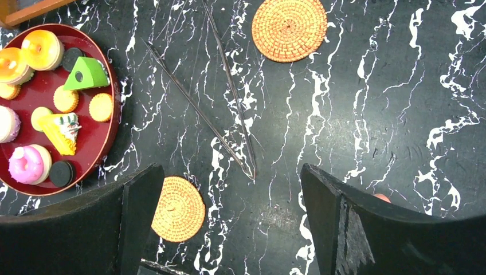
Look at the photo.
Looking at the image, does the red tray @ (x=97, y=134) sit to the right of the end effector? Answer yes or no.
No

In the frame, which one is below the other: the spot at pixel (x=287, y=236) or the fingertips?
The spot at pixel (x=287, y=236) appears below the fingertips in the frame.

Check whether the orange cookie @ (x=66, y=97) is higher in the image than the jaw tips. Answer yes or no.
Yes.

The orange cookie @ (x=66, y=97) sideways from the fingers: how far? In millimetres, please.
It comes to 296 millimetres left.

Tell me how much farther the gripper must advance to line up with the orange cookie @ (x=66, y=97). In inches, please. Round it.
10 inches more.

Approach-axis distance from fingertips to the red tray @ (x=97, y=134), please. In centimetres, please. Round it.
About 20 centimetres, forward only.

